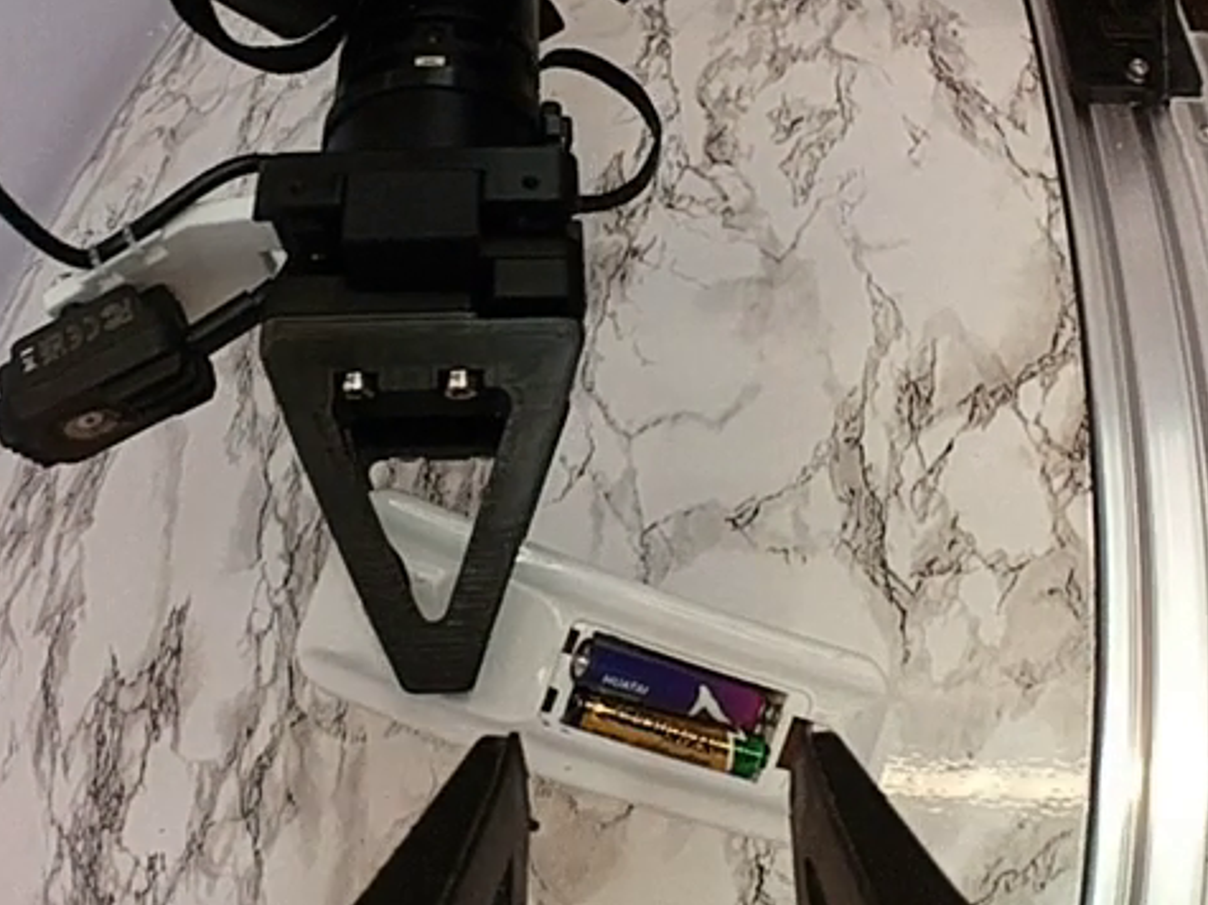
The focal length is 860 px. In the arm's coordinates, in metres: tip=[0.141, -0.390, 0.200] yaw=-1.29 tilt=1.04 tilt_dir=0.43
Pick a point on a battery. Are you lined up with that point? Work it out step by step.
Battery: pixel (703, 743)
Spot straight below the gripper: (767, 804)
Error right in the image: about -0.012 m
Error up in the image: about 0.014 m
Image right, in the arm's axes = (cos(yaw), sin(yaw)) = (cos(-1.29), sin(-1.29)) = (0.277, -0.961)
Image up, in the arm's axes = (-sin(yaw), cos(yaw)) = (0.961, 0.277)
Move = error right * image right + error up * image up = -0.012 * (0.277, -0.961) + 0.014 * (0.961, 0.277) = (0.010, 0.015) m
Goal = tip + move = (0.141, -0.390) + (0.010, 0.015) = (0.151, -0.375) m
Length of the move = sqrt(0.010^2 + 0.015^2) = 0.018 m
Lined up (within 0.02 m)? 0.018 < 0.02, so yes
